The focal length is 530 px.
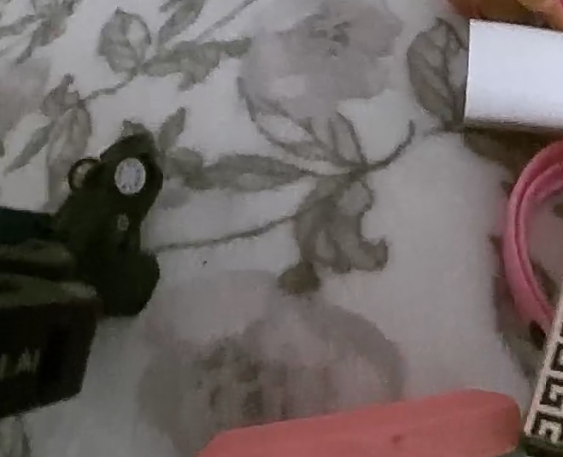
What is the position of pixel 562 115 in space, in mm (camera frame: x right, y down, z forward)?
(69, -32, 119)

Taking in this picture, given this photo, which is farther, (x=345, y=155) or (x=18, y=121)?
(x=18, y=121)

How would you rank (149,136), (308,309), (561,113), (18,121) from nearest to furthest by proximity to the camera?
1. (561,113)
2. (308,309)
3. (149,136)
4. (18,121)

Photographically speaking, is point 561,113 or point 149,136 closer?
point 561,113

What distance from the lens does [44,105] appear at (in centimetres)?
22.0

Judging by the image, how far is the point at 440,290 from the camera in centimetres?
13.4

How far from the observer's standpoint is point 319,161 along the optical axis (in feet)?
0.54

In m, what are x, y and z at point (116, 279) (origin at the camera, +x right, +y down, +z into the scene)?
(-0.046, 0.012, 0.142)

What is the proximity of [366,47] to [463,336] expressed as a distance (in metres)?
0.11

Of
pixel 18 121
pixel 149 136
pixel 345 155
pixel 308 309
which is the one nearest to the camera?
pixel 308 309

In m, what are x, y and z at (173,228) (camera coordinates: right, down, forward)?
(-0.034, -0.001, 0.165)

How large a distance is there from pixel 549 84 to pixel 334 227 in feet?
0.23

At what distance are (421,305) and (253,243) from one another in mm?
52

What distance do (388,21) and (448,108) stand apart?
0.05m

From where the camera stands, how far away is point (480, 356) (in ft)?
0.40

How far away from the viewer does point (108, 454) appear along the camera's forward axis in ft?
0.44

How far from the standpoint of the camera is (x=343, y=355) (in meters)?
0.13

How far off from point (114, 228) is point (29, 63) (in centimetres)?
16.1

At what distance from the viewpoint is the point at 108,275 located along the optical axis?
0.14 m

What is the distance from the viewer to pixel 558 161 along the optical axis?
12.9 centimetres

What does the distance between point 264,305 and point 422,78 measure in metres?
0.10

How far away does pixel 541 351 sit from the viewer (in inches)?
4.68
